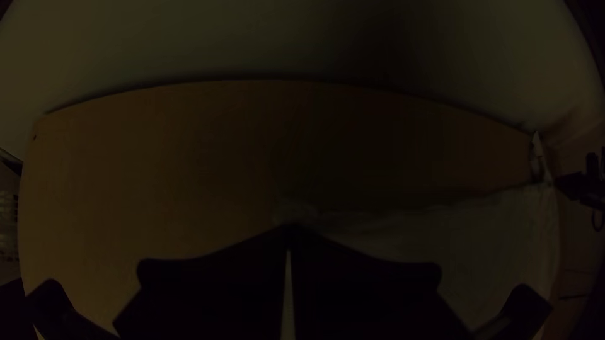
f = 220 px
**Tell me the distance from the viewpoint to the spot at (283, 16). Answer in mm. Just the number.**
118

**Tell me the distance from the viewpoint to the spot at (438, 254). Answer in mm. Just the number.**
117

**Tell me the distance from the viewpoint to the spot at (142, 229). Answer in mm. Just the number.**
116

**Tell me the distance from the viewpoint to the spot at (230, 38). Answer in mm. Just the number.**
133

